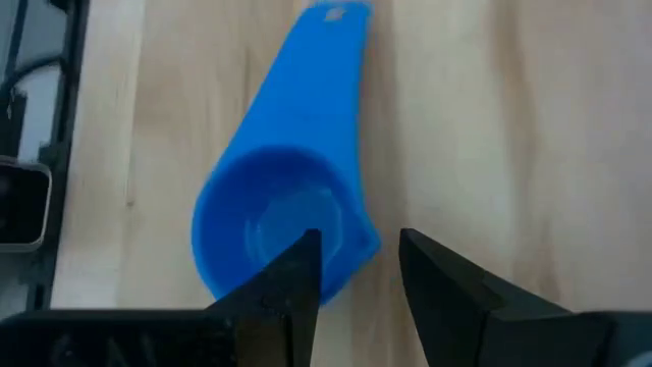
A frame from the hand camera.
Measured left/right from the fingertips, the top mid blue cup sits 2.9 centimeters to the left.
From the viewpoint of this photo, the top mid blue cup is 13.4 centimeters away.
